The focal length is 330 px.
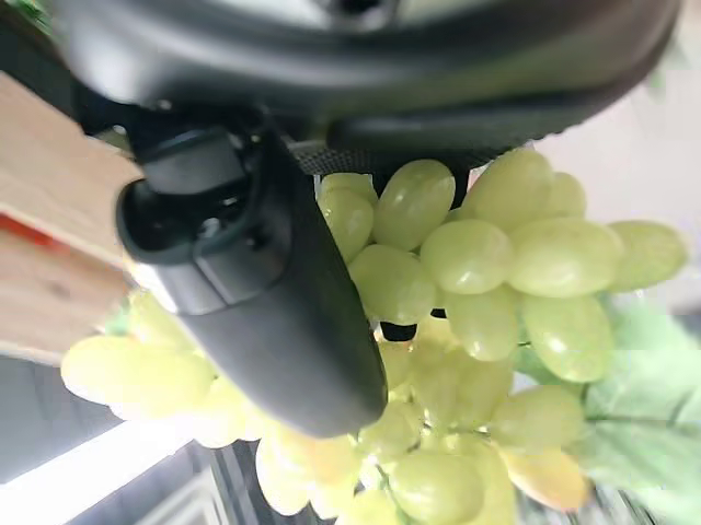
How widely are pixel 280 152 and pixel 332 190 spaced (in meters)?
0.044

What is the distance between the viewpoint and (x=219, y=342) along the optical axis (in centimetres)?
6.4

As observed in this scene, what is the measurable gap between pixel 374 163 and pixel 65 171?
0.165 metres

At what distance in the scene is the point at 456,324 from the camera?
94mm

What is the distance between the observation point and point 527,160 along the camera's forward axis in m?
0.096

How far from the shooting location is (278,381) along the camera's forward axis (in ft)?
0.235

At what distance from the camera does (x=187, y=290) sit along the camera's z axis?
0.056 m

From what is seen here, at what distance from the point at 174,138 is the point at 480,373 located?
0.324 ft

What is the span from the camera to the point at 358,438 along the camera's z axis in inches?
4.02

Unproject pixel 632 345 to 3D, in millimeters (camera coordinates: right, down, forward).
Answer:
(92, 24, 106)

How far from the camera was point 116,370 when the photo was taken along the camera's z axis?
90mm

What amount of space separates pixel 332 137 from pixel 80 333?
0.221 metres

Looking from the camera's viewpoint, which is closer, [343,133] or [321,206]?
[343,133]

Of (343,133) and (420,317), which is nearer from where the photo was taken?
(343,133)

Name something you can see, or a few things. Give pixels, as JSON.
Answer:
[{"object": "grapes", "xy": [482, 264]}]

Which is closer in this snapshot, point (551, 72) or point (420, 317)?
point (551, 72)

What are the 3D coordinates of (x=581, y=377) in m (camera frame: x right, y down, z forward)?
(0.064, 0.029, 0.091)

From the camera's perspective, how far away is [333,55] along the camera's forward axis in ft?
0.147
